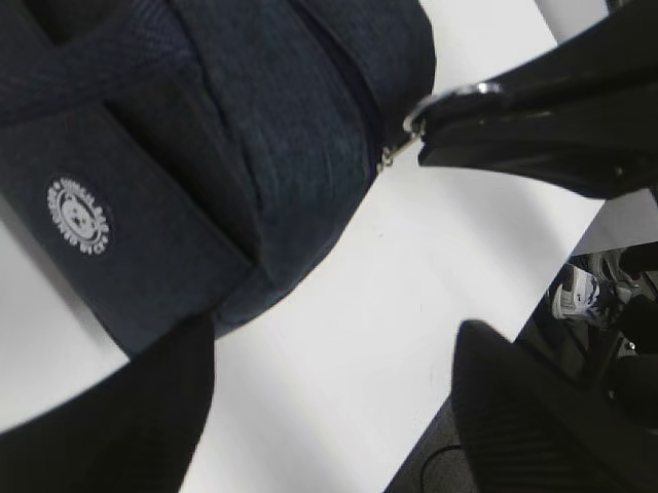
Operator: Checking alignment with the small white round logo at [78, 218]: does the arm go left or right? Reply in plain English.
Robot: Horizontally, the small white round logo at [78, 218] is offset from the gripper to the left.
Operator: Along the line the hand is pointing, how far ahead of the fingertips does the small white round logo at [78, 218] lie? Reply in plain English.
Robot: The remaining forward travel before the fingers are even with the small white round logo at [78, 218] is 8.7 cm.
